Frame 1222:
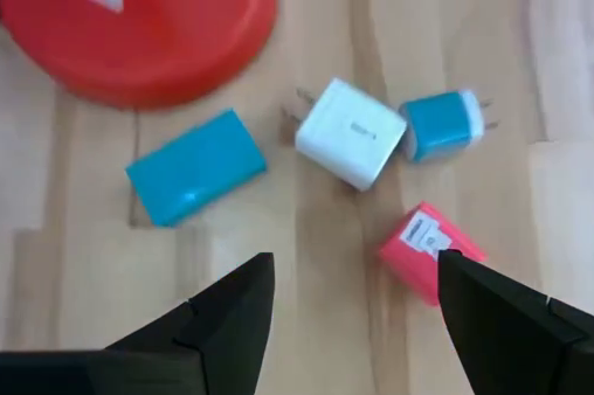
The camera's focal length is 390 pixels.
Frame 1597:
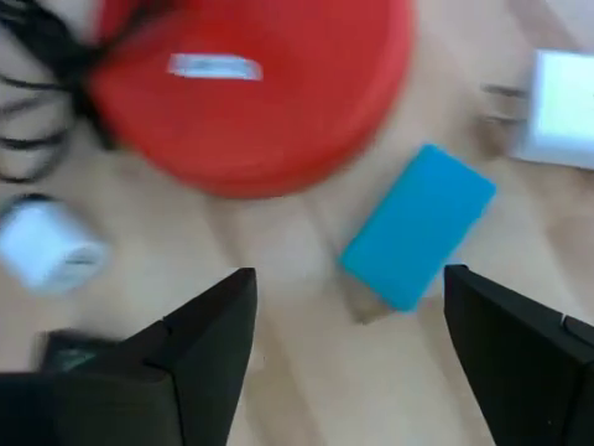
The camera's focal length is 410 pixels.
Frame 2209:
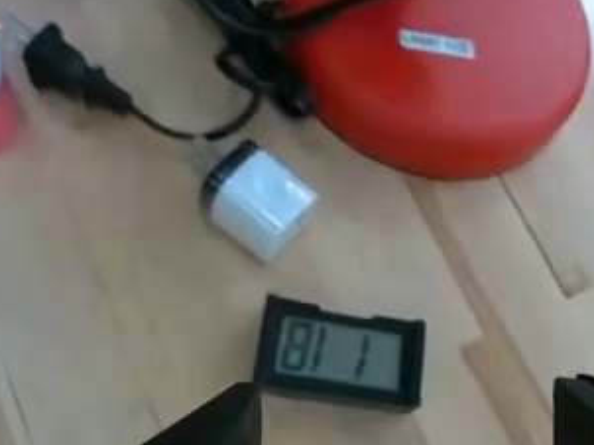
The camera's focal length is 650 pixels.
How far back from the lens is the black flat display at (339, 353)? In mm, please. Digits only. 245
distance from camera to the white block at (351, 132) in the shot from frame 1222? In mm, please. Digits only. 196
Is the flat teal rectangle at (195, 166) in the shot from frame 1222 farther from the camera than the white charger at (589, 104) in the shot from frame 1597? yes
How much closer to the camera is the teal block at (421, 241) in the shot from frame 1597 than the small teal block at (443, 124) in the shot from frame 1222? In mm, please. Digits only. 29
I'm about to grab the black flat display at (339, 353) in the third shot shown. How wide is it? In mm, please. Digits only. 33
